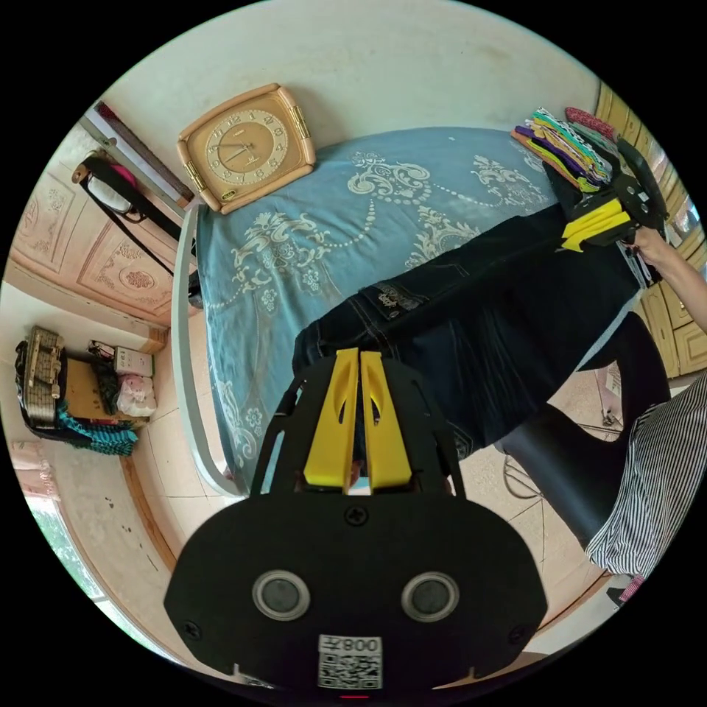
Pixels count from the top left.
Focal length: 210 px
Operator: Tell me how far into the scene the spot at 232,196 sits, measured from the camera. Measure in mm. Digits only.
Robot: 628
Operator: distance from camera to the spot at 518,442? Measure in mm. Digits only.
Robot: 395
Operator: Check whether the distance from the camera to the spot at 192,399 is below 900 mm.
Robot: yep
Operator: What is the depth value of the spot at 485,372? Measure in mm. Digits only.
Robot: 396
Operator: depth check: the spot at 202,403 vs the spot at 241,394, which is farther
Robot: spot at 202,403
Operator: Please estimate how far the spot at 192,399 lies from the spot at 241,394. Measure in mm. Digits only.
Robot: 138
